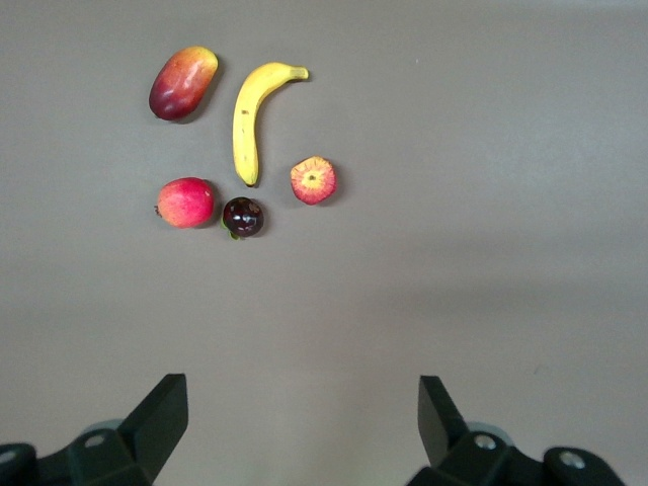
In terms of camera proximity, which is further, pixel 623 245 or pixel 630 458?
pixel 630 458

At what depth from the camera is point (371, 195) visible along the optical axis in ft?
2.010

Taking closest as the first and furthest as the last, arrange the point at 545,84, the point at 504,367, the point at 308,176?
1. the point at 308,176
2. the point at 545,84
3. the point at 504,367

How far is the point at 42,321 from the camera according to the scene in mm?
649

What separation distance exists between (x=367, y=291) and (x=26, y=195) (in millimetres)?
567

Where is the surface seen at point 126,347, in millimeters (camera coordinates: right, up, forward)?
(-336, -168, 652)

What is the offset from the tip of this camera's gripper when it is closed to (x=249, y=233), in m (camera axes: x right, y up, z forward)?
(-0.105, 0.083, 0.420)

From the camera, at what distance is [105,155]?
2.019ft

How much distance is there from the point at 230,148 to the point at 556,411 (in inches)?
26.82

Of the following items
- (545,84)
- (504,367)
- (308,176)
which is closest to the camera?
(308,176)

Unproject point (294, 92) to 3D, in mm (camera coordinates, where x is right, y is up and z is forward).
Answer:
(-51, 236, 598)

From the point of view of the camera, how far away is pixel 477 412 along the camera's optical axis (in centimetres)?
64.8

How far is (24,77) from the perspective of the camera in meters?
0.604

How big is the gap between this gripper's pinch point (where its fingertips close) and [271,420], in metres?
0.553

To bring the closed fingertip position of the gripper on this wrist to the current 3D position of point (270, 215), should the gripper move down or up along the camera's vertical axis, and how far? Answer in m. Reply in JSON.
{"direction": "up", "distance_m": 0.113}

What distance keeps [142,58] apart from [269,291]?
41.0 centimetres

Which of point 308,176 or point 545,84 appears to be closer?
point 308,176

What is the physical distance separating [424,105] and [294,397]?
0.512 meters

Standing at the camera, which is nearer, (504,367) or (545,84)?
(545,84)

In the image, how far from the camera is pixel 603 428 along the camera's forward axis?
645 mm

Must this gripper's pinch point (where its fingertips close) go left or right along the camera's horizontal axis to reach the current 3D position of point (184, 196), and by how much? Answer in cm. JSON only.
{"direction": "left", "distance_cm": 19.2}

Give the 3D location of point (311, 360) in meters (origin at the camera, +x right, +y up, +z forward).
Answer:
(-0.026, -0.187, 0.646)

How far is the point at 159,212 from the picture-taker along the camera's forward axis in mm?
585

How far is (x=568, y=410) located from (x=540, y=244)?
0.284 metres

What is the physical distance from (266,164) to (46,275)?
40.9 centimetres

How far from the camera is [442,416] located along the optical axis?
11.9cm

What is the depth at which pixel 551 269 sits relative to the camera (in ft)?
2.025
